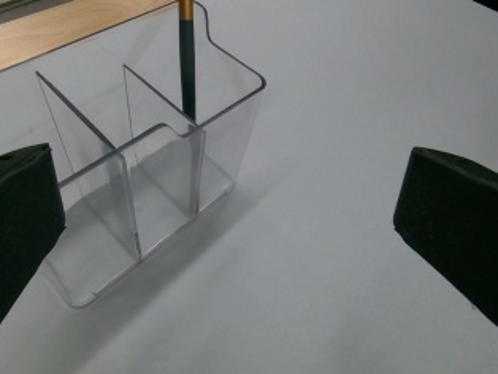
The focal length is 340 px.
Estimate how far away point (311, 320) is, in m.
0.188
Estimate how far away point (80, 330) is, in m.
0.174
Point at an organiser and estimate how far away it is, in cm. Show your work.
Pixel: (89, 99)
Endpoints: (51, 53), (189, 223)
Apparent span = sqrt((189 - 51)**2 + (223 - 53)**2) = 219 px
Physical span ~ 11.4 cm
Depth = focal length * physical span / apparent span = 340 * 11.4 / 219 = 17.7 cm
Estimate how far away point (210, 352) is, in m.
0.174
